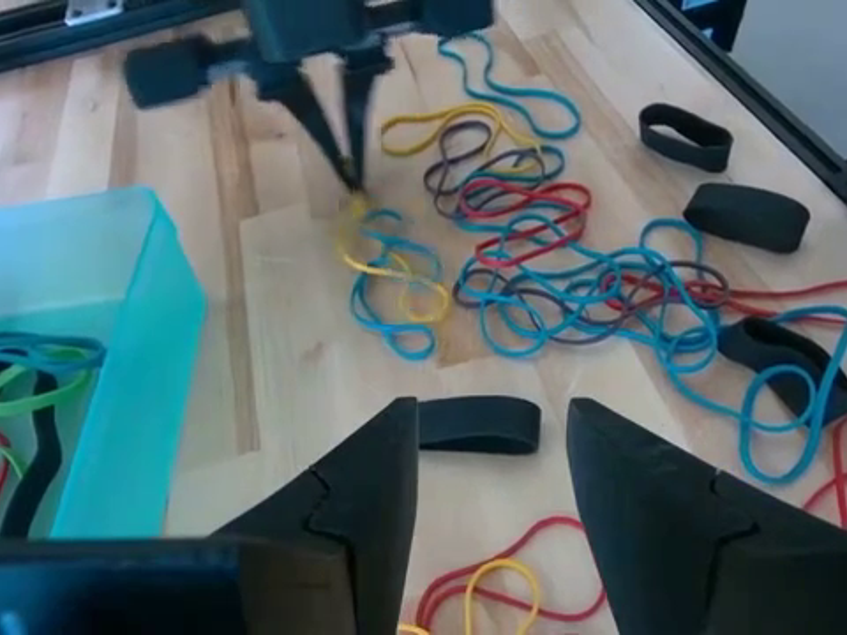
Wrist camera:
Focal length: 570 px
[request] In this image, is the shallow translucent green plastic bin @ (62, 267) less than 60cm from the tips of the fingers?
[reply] Yes.
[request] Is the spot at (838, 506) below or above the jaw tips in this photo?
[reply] Below.
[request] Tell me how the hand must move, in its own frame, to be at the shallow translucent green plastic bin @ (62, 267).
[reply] 21.4cm left, 2.0cm down and 19.8cm forward.
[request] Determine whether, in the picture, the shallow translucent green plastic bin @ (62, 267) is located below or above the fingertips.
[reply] Above.
